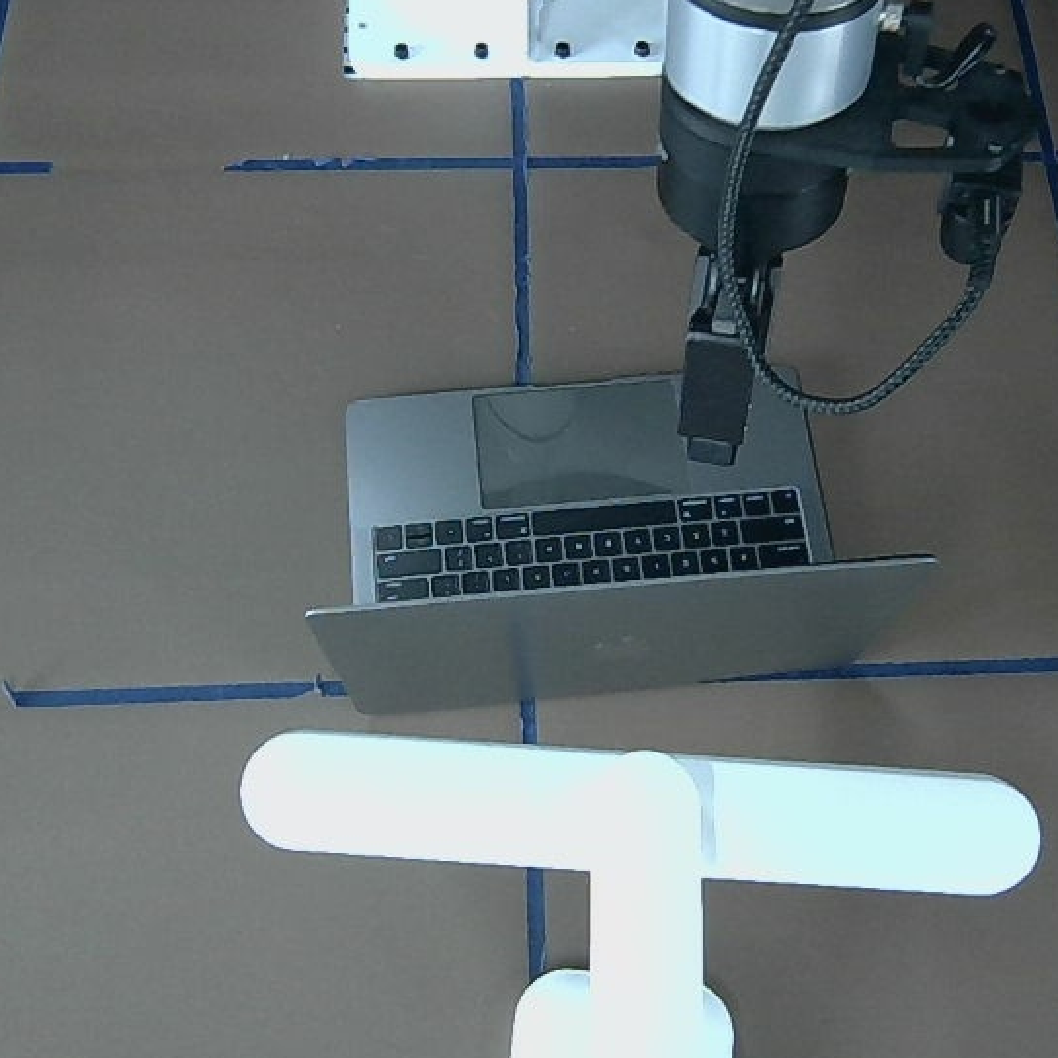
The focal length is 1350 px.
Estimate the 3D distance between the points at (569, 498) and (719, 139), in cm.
41.9
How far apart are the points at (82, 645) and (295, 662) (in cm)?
13.2
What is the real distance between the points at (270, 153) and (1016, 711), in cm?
65.3
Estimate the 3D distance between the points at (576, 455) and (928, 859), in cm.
47.3
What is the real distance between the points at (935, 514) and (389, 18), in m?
0.558
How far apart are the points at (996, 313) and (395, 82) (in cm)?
47.7
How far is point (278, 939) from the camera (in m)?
0.768
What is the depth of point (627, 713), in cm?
83.2
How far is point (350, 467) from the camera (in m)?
0.884
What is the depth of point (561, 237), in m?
0.971
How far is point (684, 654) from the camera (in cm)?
84.3
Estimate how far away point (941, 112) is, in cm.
48.5
